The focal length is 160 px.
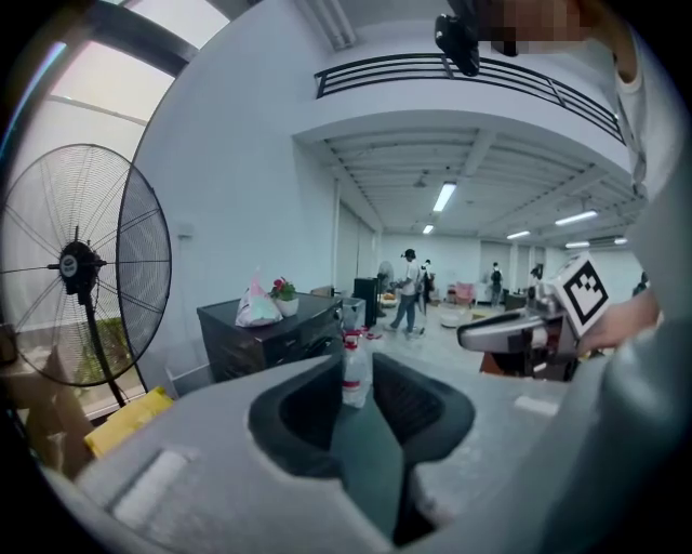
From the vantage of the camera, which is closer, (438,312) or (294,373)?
(294,373)

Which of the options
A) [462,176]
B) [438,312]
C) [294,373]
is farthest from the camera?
[438,312]

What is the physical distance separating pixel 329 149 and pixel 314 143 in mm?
334

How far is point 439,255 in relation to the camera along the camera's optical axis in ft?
15.152

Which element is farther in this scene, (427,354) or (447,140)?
(427,354)

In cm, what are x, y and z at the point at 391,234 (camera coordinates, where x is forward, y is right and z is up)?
(502.4, 131.8, 131.2)

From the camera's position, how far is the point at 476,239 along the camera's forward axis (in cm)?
429.6

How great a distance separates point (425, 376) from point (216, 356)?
33.76 inches

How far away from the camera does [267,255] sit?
1.284 metres

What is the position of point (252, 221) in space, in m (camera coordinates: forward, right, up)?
(1.100, -0.750, 0.413)

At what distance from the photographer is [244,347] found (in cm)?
44.6

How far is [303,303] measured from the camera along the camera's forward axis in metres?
0.815

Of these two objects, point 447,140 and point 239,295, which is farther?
point 447,140

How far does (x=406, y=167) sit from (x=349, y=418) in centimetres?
297.4

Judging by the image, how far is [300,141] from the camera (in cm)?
139.3

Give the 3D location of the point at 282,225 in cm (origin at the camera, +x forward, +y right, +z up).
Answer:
(141.9, -63.4, 46.5)

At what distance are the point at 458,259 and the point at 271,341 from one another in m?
5.405

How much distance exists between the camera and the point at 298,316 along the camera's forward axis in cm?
63.2

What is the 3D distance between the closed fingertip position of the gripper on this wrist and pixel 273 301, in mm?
553

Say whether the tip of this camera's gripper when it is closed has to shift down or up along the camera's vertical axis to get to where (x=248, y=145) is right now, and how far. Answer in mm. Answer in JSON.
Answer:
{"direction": "up", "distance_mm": 1032}

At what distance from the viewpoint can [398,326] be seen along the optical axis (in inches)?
123.78

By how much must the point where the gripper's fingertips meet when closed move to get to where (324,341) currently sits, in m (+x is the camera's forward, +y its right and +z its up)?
(0.622, -0.130, -0.260)

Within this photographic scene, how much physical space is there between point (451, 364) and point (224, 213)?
2868 mm

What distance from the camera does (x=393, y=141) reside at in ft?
5.224

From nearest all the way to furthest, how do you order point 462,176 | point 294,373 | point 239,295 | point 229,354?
1. point 294,373
2. point 229,354
3. point 239,295
4. point 462,176

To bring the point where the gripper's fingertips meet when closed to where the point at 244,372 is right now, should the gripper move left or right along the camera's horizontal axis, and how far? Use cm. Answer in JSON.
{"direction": "left", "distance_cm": 38.6}

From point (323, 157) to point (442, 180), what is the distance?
6.257 feet
